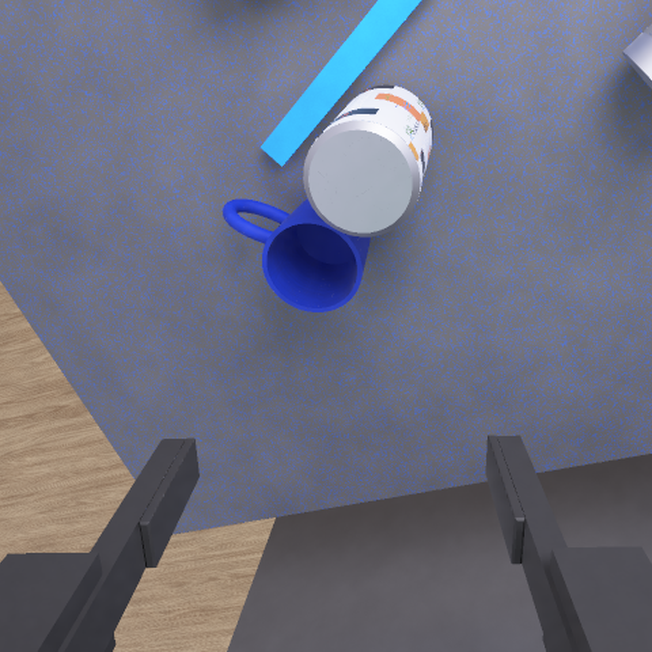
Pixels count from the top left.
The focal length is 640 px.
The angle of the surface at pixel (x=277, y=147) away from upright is 90 degrees.
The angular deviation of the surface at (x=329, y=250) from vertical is 90 degrees.
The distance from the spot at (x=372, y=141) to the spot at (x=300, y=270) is 16.8 centimeters.
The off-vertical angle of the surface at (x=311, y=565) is 0 degrees.
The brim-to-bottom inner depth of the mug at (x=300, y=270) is 6.8 centimeters.
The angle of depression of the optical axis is 58 degrees.
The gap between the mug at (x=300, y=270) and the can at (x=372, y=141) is 2.0 centimeters.
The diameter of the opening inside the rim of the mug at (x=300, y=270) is 6.4 centimeters.
